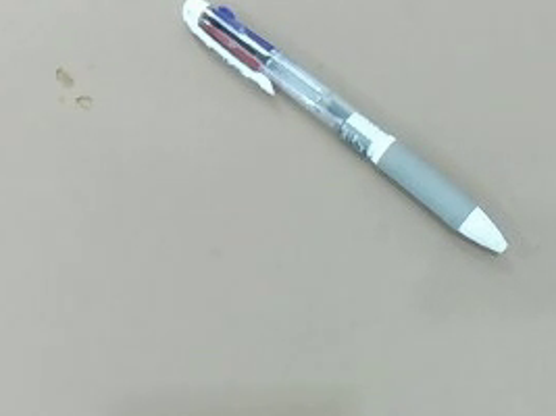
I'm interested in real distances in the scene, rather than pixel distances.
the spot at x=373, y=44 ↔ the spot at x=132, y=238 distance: 10.9cm
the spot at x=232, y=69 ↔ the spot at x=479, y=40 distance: 8.9cm
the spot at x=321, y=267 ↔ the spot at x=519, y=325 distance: 6.8cm
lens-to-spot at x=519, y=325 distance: 23.7cm
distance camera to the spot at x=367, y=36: 26.4cm
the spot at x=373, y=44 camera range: 26.3cm
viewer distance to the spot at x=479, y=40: 25.9cm
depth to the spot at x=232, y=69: 26.7cm
